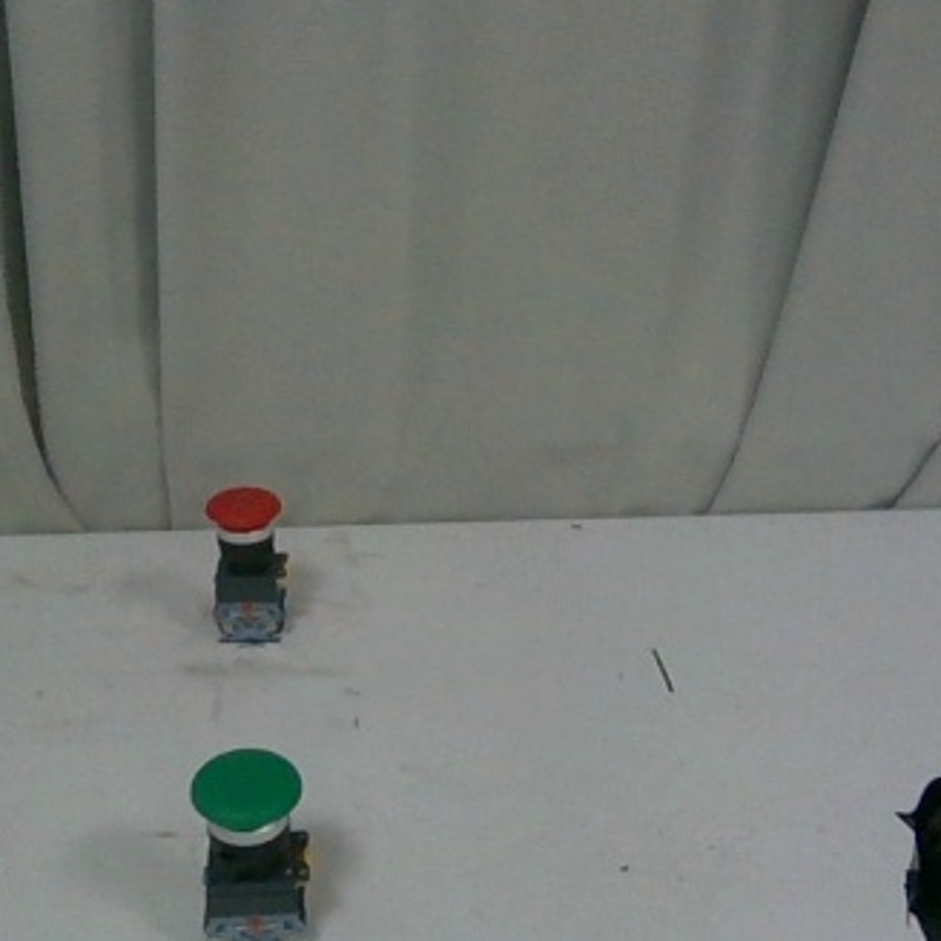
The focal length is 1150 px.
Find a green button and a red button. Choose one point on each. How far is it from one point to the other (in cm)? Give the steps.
Green button: at (242, 790), depth ≈ 38.9 cm
Red button: at (248, 506), depth ≈ 57.9 cm
Gap across the image ≈ 11.1 cm
Depth gap = 57.9 - 38.9 = 19.0 cm
Total distance = √(gap across the image² + depth gap²) = √(11.1² + 19.0²) = 22.0 cm
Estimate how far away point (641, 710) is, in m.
0.548
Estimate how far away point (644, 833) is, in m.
0.474
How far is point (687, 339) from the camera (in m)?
0.633
